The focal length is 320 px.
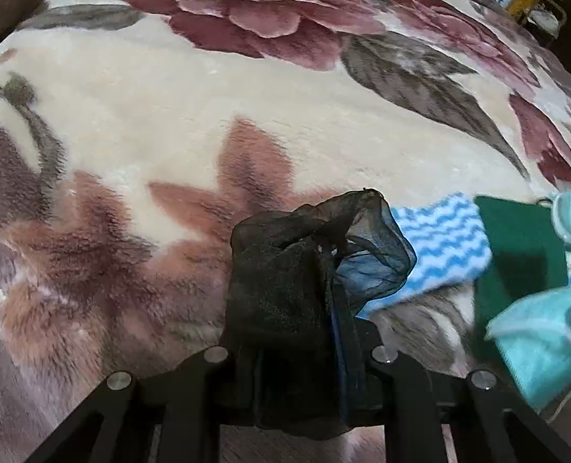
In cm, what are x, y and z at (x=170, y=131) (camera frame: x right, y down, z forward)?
(-9.2, -7.8, 23.6)

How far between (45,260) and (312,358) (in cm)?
15.3

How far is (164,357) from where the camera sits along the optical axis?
0.15 metres

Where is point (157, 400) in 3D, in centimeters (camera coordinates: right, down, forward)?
(-3.2, 4.1, 6.7)

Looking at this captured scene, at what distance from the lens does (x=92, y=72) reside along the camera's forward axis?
0.24 meters

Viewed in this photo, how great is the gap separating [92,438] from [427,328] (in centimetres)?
20.2

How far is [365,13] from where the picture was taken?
0.50 m

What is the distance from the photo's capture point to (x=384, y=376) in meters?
0.07

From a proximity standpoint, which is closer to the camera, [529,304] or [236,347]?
[236,347]

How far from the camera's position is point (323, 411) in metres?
0.08

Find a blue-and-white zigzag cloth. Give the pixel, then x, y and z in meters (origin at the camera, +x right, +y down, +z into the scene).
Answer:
(443, 241), at (0.111, 0.008, 0.209)

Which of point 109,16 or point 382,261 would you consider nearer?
point 382,261

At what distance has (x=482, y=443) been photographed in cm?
4.6

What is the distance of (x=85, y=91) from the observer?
22.9 centimetres

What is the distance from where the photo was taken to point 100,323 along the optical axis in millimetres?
143

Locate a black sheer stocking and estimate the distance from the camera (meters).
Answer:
(301, 262), 0.108 meters

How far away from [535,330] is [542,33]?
74.24 inches

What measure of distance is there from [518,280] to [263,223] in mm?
213

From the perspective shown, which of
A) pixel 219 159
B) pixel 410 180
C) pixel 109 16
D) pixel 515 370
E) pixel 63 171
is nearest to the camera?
pixel 515 370

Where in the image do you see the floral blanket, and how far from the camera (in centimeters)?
[201, 115], 25.3 centimeters
